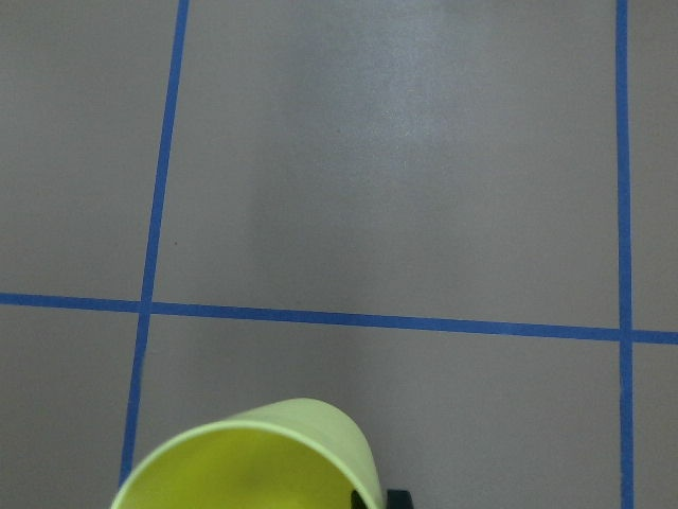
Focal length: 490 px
From where this photo was taken, how far away is the surface at column 152, row 209? Roughly is fine.
Around 44 centimeters.
Next, the distance between the surface at column 261, row 20 and the surface at column 283, row 186. Roughly is fine.
Around 16 centimeters.
Can you tell if the surface at column 261, row 20 is more than 70 centimeters away from the camera?
No.
How far does the camera sit from the surface at column 9, row 171? Roughly is fine.
Around 45 centimeters.
Work out how far the surface at column 149, row 297 is from the camera's viewpoint. Roughly is fine.
Around 43 centimeters.
i need the depth for the surface at column 283, row 186
Roughly is fine.
Around 43 centimeters.
Where along the depth axis is the surface at column 109, row 262, counting from the camera? Roughly is fine.
Around 43 centimeters.
